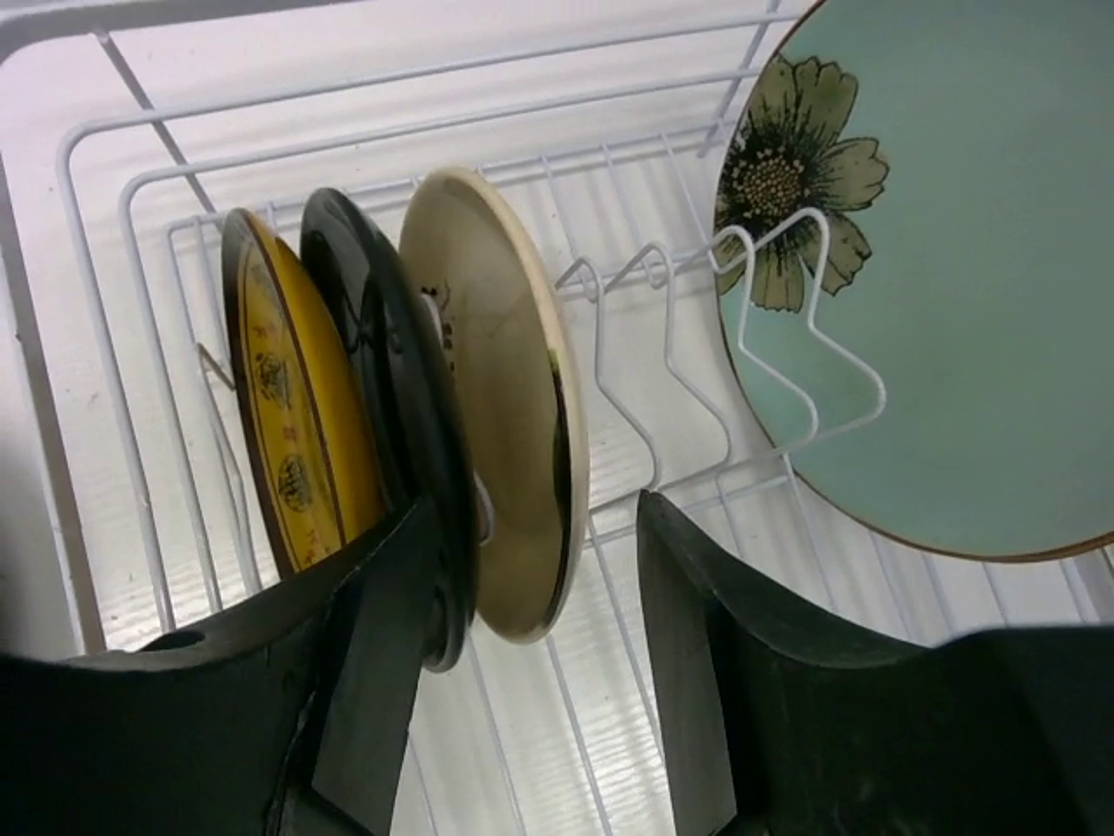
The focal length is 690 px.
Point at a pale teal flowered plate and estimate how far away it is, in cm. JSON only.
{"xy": [942, 126], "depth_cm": 21.8}
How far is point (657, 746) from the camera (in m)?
0.29
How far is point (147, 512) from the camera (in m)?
0.27
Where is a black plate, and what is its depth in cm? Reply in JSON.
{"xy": [350, 260], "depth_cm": 16.2}
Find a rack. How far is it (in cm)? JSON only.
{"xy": [554, 753], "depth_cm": 28.1}
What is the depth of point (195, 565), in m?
0.27
